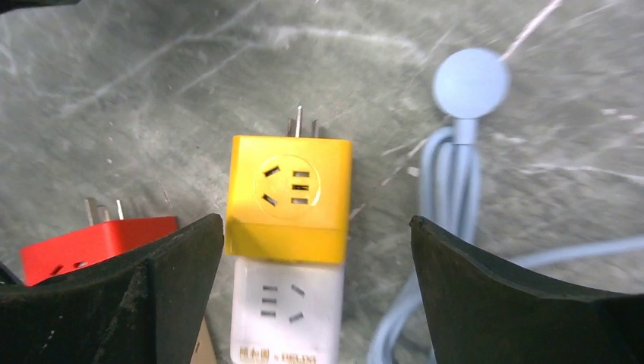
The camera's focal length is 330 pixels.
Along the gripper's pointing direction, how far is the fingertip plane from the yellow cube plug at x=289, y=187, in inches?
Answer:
Something like 0.6 inches.
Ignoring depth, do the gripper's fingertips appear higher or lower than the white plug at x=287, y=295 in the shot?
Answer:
The gripper's fingertips are higher in the shot.
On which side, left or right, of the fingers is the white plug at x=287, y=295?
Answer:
Left, as far as I can tell.
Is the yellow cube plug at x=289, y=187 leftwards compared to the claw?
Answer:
yep
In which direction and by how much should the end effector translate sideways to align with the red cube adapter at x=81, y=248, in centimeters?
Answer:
Should be 12.3 centimeters left.
